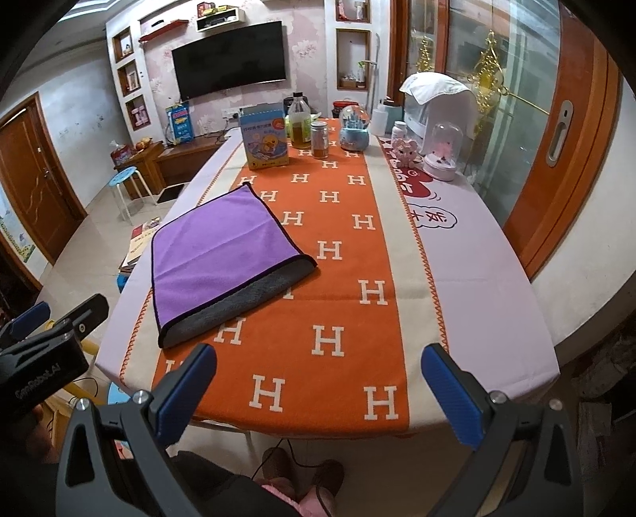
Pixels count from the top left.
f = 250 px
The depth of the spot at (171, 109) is 1.75 metres.
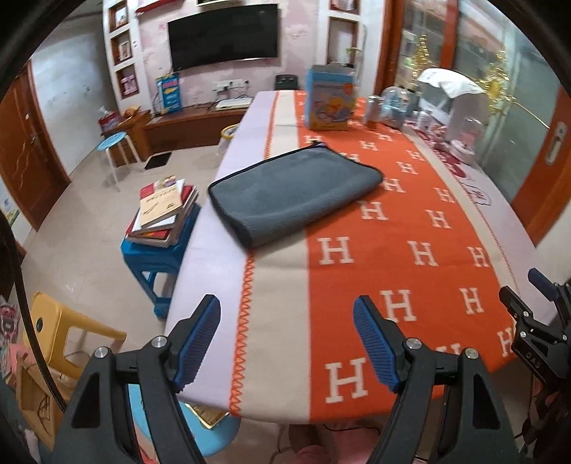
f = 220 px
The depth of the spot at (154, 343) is 0.07 metres.
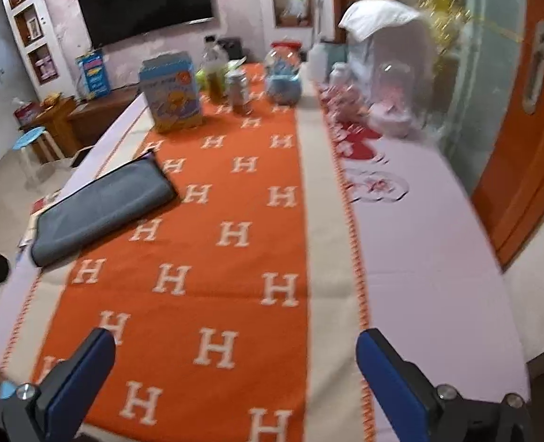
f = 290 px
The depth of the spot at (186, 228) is 0.43 metres.
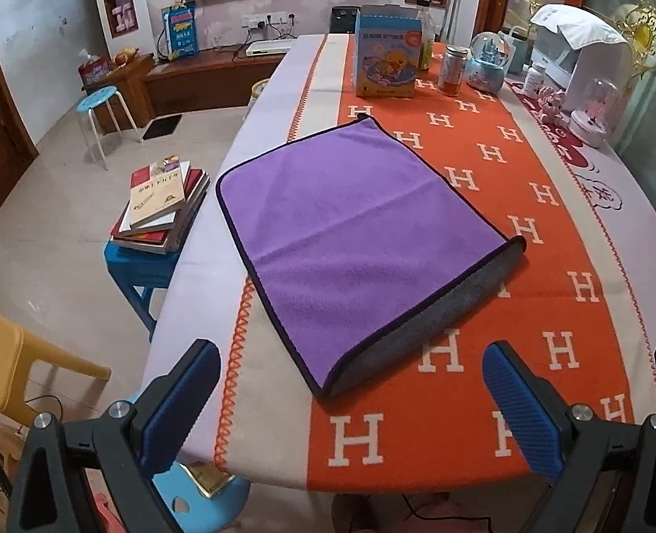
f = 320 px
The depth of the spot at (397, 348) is 0.27 metres.
